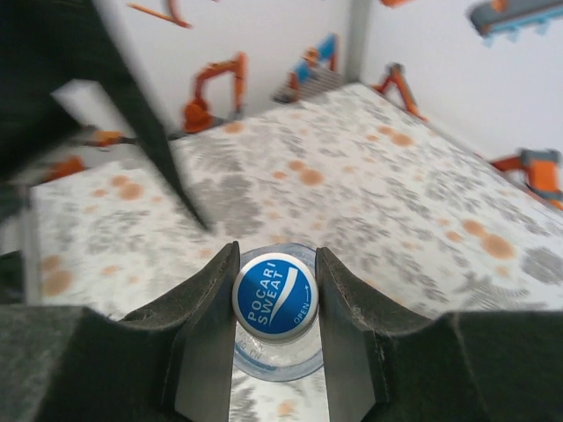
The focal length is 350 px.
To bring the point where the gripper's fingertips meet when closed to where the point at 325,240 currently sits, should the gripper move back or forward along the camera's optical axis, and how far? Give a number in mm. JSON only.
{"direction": "forward", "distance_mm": 348}

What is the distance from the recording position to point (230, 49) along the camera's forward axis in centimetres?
68.9

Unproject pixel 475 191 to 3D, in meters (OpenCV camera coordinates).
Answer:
(0.311, -0.030, 0.556)

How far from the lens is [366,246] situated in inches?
19.17

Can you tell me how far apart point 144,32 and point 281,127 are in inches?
11.66

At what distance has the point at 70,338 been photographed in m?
0.04

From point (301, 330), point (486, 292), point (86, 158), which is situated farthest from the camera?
point (86, 158)

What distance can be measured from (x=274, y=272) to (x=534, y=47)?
59.4cm

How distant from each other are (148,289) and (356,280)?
41.0 cm

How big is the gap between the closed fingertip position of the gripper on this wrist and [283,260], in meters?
0.03

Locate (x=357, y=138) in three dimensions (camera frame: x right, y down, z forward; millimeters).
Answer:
(143, -137, 664)

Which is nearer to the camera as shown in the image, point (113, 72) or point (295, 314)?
point (295, 314)

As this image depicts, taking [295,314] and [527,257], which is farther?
[527,257]

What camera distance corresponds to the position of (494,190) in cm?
55.6

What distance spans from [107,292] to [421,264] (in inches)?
16.48

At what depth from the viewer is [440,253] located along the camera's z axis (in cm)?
47.4

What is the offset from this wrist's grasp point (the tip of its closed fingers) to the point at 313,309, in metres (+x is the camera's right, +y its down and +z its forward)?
(0.012, 0.013, -0.037)

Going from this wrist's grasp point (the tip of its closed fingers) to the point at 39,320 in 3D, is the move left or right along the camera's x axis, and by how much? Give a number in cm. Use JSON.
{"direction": "left", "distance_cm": 2.2}

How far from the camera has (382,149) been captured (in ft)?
2.10

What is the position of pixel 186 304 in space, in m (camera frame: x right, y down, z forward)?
(-0.023, 0.023, 0.084)

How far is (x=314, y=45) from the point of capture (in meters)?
0.78

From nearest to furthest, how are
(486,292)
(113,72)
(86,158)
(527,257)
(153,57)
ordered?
(113,72) → (486,292) → (527,257) → (153,57) → (86,158)

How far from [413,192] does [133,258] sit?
43.9cm

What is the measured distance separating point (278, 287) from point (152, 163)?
86mm

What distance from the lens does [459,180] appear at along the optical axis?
1.881 ft

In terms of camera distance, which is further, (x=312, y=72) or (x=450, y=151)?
(x=312, y=72)

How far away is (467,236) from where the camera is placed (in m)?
0.49
